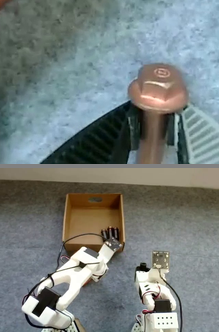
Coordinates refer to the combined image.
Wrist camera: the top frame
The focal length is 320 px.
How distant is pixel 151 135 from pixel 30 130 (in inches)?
1.89

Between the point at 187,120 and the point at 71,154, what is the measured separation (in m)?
0.038

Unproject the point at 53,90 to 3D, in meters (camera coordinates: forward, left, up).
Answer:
(0.122, 0.020, -0.003)

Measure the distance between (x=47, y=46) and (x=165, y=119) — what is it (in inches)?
1.88

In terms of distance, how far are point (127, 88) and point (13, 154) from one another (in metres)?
0.057

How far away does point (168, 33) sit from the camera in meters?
0.104

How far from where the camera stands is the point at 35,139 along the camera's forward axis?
0.133 m

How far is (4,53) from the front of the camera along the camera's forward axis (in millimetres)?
119

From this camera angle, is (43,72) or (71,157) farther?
(43,72)

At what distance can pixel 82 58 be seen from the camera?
11.4 centimetres

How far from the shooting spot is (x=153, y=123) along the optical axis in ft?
0.367

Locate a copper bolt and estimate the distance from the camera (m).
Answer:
[153, 134], 0.114 m

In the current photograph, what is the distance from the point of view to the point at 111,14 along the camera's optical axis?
0.105m

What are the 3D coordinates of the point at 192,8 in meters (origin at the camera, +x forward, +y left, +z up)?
(0.099, -0.026, 0.024)

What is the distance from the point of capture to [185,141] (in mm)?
98

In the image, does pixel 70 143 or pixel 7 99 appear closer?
pixel 70 143

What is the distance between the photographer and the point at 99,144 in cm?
10.2
